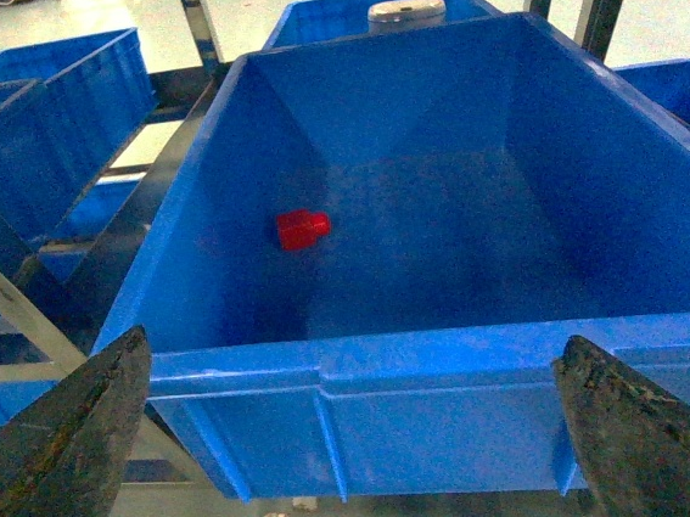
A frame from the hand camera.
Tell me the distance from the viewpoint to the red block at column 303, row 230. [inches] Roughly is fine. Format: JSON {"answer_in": 22}
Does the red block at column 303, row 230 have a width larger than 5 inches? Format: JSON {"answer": false}
